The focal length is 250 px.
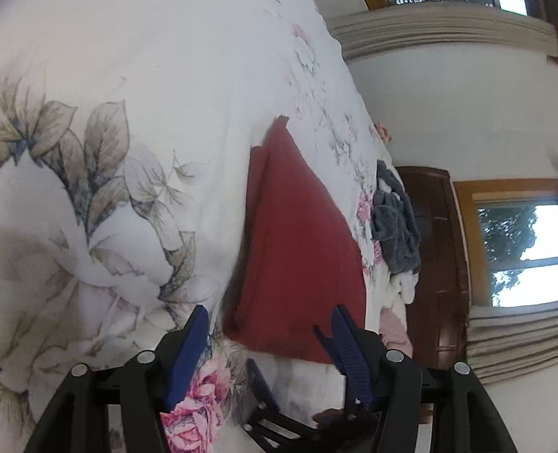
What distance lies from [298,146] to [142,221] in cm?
34.5

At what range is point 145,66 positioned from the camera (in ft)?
0.45

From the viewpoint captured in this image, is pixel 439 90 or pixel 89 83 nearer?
pixel 89 83

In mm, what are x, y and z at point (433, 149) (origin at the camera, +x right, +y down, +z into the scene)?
(1407, -722, 1838)

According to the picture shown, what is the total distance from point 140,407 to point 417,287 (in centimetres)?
157.8

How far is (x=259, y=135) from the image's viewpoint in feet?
0.97

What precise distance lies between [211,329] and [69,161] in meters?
0.15

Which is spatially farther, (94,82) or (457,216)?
(457,216)

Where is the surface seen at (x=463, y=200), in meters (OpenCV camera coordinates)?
(1.434, -0.229, 1.510)

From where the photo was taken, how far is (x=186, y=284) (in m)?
0.15

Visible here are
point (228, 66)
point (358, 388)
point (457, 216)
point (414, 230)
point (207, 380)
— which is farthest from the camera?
point (457, 216)

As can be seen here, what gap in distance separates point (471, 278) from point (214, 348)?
174.3cm

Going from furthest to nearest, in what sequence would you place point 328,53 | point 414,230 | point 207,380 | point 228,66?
point 414,230 → point 328,53 → point 228,66 → point 207,380

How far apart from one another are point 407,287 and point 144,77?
1326 millimetres

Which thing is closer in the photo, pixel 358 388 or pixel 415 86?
pixel 358 388

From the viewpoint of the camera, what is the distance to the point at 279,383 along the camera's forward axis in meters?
0.25

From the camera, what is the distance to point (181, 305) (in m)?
0.15

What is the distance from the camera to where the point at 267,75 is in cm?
34.6

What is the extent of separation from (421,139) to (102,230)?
2.48m

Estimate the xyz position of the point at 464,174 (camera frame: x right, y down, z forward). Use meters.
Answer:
(1.547, -0.468, 1.581)

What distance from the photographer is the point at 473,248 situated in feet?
4.38

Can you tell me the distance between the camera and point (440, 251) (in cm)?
137.2

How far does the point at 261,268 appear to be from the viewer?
0.761 ft
